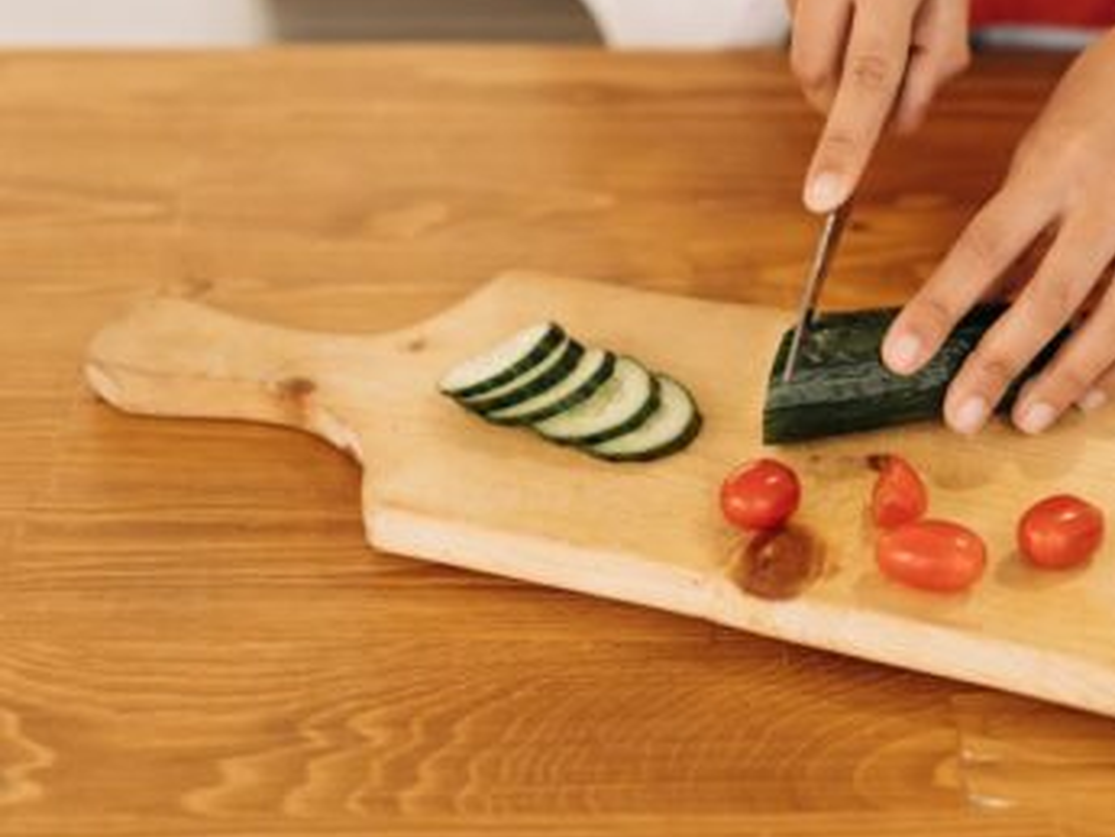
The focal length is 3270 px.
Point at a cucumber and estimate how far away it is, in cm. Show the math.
Location: (864, 379)
Edges: (764, 399), (1068, 334)
Size in pixels = sqrt((1068 - 764)^2 + (399 - 334)^2) = 311 px
Actual size: about 10.6 cm
Depth = focal length * actual size / size in pixels = 3270 * 10.6 / 311 = 111.5 cm
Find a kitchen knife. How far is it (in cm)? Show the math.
Location: (816, 282)
Edges: (783, 379), (845, 205)
Size in pixels = sqrt((845 - 783)^2 + (379 - 205)^2) = 185 px
Actual size: about 6.5 cm
Depth = focal length * actual size / size in pixels = 3270 * 6.5 / 185 = 114.9 cm
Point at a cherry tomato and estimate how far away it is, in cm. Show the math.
Location: (932, 557)
Edges: (877, 550), (987, 560)
Size in pixels = sqrt((987 - 877)^2 + (560 - 550)^2) = 110 px
Actual size: about 3.5 cm
Depth = focal length * actual size / size in pixels = 3270 * 3.5 / 110 = 104.0 cm
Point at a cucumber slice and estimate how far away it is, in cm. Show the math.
Location: (557, 392)
Edges: (499, 424), (615, 360)
Size in pixels = sqrt((615 - 499)^2 + (424 - 360)^2) = 132 px
Actual size: about 4.6 cm
Depth = focal length * actual size / size in pixels = 3270 * 4.6 / 132 = 114.0 cm
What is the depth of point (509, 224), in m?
1.270
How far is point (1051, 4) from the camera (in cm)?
141.5
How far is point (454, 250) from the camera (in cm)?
125.2
